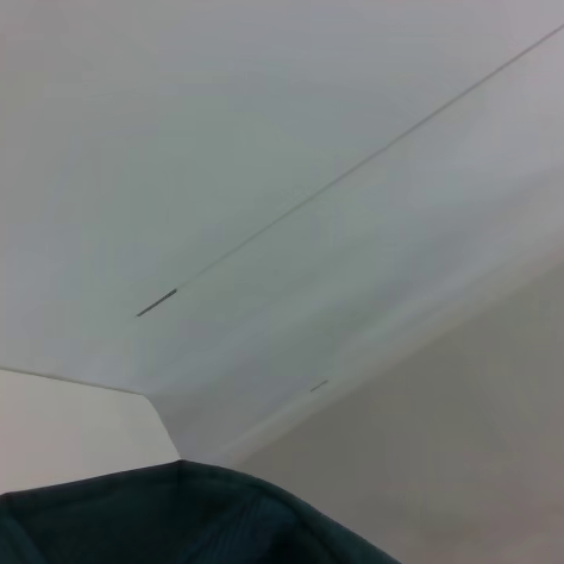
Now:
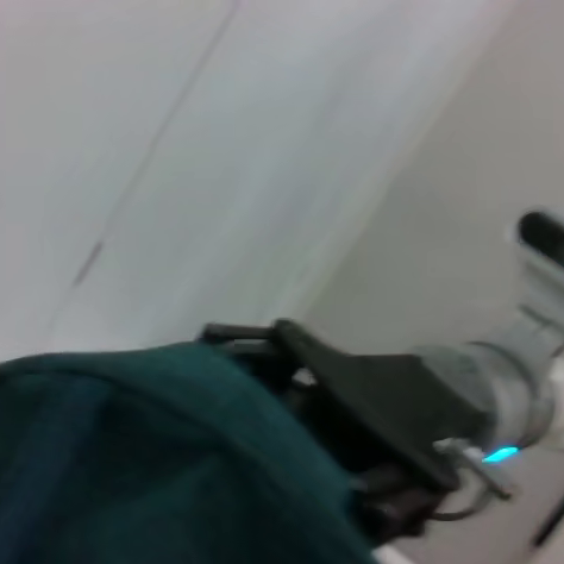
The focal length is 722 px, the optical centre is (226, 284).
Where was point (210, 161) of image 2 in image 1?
[298, 258]
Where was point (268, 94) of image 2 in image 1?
[374, 223]
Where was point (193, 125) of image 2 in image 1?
[302, 223]
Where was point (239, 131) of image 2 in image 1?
[335, 243]
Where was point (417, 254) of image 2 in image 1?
[427, 414]
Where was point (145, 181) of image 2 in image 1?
[239, 254]
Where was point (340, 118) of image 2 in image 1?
[420, 266]
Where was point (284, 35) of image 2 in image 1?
[414, 180]
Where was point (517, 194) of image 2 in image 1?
[542, 401]
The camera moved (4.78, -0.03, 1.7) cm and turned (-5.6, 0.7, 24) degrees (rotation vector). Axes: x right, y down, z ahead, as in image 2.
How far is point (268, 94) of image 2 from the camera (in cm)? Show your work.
Same point in image 1: (374, 223)
Lens distortion: small
Corrected for the turn = (374, 223) rotated by (5.6, -0.7, -24) degrees = (315, 99)
Disparity in x = 315 - 268 = 47 px
Pixels from centre = 315 - 226 = 89 px
Depth = (focal length · move right - pixels from centre · move ahead) / disparity = (722 · 4.78 - 89 · 1.7) / 47 = (3451.16 - 151.3) / 47 = 3299.86 / 47 = 70.2 cm
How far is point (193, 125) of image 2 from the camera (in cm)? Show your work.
Same point in image 1: (302, 223)
Lens distortion: small
Corrected for the turn = (302, 223) rotated by (5.6, -0.7, -24) degrees = (248, 129)
Disparity in x = 248 - 193 = 55 px
Pixels from centre = 248 - 226 = 22 px
Depth = (focal length · move right - pixels from centre · move ahead) / disparity = (722 · 4.78 - 22 · 1.7) / 55 = (3451.16 - 37.4) / 55 = 3413.76 / 55 = 62.1 cm
